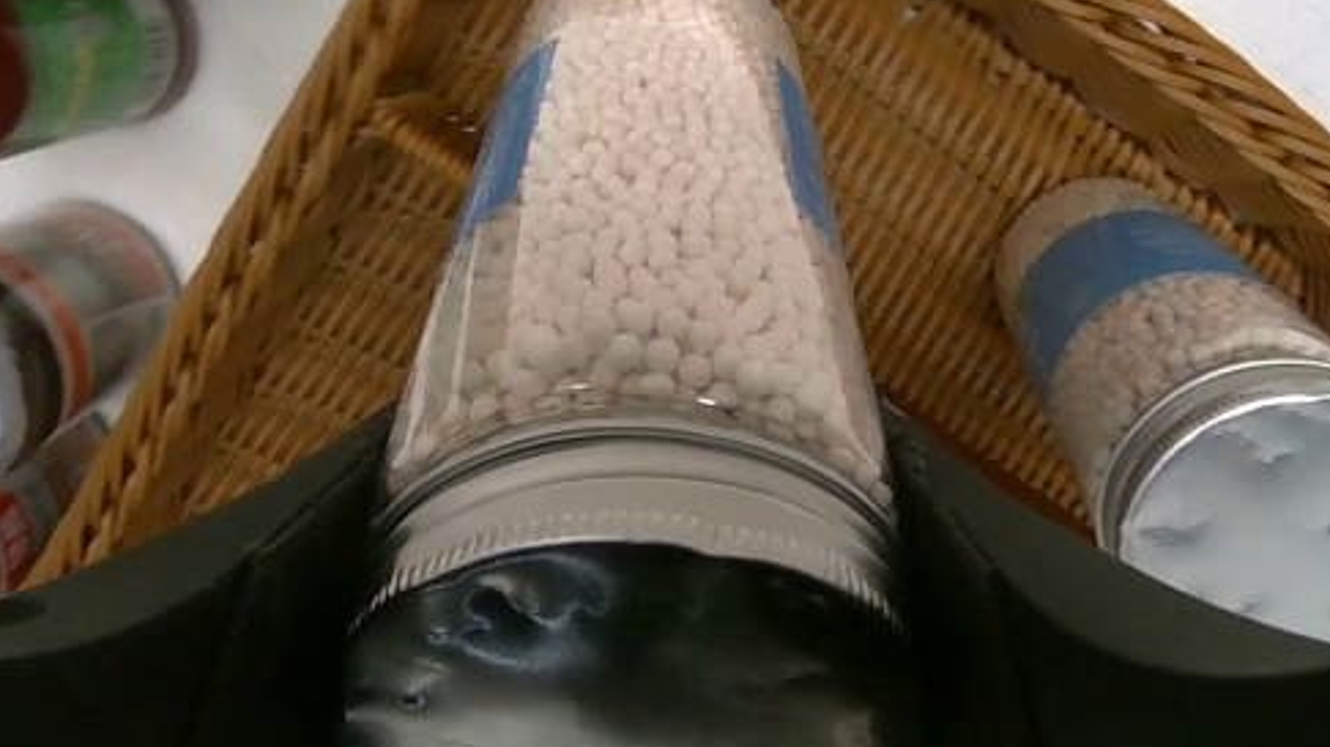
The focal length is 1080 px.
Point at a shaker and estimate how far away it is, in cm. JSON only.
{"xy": [639, 206], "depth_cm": 12.3}
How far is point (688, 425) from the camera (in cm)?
9.4
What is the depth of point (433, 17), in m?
0.278
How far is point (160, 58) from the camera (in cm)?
29.6
